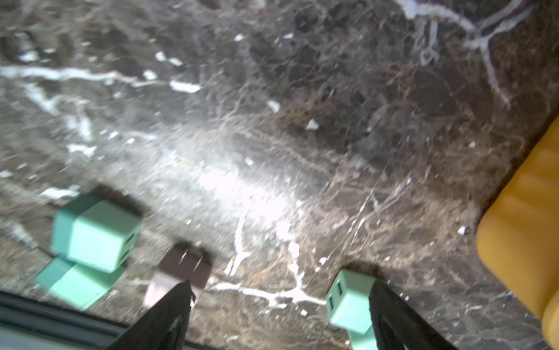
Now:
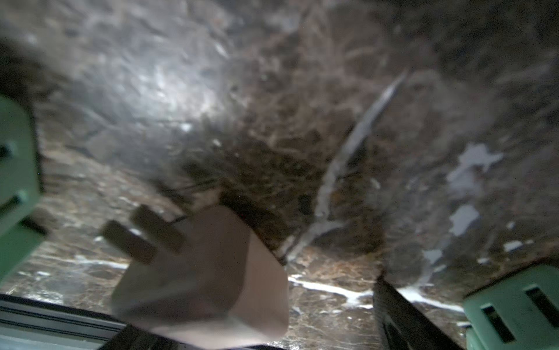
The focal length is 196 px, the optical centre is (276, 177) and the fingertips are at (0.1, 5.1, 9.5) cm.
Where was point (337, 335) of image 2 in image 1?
[276, 337]
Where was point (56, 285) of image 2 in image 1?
[116, 301]
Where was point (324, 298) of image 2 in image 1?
[257, 301]
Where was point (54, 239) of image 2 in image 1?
[128, 270]
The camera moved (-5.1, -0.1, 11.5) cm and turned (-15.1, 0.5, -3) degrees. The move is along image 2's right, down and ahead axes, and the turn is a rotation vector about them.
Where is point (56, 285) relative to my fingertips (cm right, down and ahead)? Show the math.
Same point in image 1: (116, 301)
Lens distortion: small
Corrected for the turn = (116, 301) rotated by (15.1, -0.5, 3) degrees = (127, 231)
Shift in x = 127 - 56 = 71 px
Pixels from centre = 127 - 276 = -149 px
Depth = (focal length · move right - pixels from centre · move ahead) / shift = (196 · (-5.1) - (-149) · 11.5) / 71 = (-999.6 - (-1713.5)) / 71 = 713.9 / 71 = 10.1 cm
Right of the camera ≈ -11.4 cm
Down from the camera ≈ 5.3 cm
From the fingertips = (right, down, depth) - fingertips = (-11.4, 5.3, 10.1) - (0.1, 5.1, 9.5) = (-11.5, 0.2, 0.6) cm
Between the fingers? no
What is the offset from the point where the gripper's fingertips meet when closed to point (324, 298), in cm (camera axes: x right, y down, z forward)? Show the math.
Same point in image 1: (257, 301)
Lens distortion: small
Corrected for the turn = (257, 301) rotated by (15.1, -0.5, 3) degrees = (253, 237)
Shift in x = 253 - 324 = -71 px
Pixels from centre = 253 - 276 = -23 px
Depth = (focal length · move right - pixels from centre · move ahead) / shift = (196 · (-5.1) - (-23) · 11.5) / (-71) = (-999.6 - (-264.5)) / (-71) = -735.1 / (-71) = 10.4 cm
Right of the camera ≈ 2.5 cm
Down from the camera ≈ 6.0 cm
From the fingertips = (right, down, depth) - fingertips = (2.5, 6.0, 10.4) - (0.1, 5.1, 9.5) = (2.4, 0.9, 0.9) cm
Between the fingers? maybe
